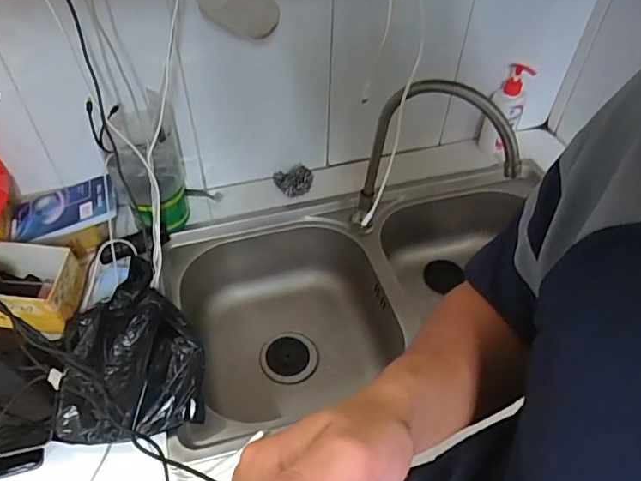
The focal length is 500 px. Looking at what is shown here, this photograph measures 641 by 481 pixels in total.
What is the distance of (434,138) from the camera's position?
99.5 centimetres

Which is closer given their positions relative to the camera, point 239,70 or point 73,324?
point 73,324

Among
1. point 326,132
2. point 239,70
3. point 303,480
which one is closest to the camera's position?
point 303,480

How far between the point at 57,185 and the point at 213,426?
486mm

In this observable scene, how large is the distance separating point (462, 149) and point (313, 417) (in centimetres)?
88.5

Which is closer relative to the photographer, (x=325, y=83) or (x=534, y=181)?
(x=534, y=181)

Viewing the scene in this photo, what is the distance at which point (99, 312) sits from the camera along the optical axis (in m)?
0.700

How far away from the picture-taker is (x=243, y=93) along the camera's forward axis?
106.1 cm

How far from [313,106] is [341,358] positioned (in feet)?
1.947

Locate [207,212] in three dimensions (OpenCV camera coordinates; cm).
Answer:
(-20.6, -5.1, 89.3)

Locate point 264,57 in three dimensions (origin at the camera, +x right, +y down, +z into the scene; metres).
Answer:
(-0.104, -0.338, 0.917)

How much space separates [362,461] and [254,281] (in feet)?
2.471

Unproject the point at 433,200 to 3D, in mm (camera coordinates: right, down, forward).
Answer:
(210, -75, 950)

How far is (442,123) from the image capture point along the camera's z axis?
0.962m

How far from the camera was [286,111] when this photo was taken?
1.166 m

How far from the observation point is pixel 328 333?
94.9 centimetres

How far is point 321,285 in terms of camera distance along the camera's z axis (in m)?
0.964

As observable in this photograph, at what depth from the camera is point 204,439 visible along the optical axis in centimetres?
65.3

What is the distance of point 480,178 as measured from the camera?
37.39 inches

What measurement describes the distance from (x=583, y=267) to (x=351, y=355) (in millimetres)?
670

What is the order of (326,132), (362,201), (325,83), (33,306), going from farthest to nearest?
(326,132) → (325,83) → (362,201) → (33,306)

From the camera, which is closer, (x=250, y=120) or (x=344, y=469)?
(x=344, y=469)

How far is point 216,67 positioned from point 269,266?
1.298ft
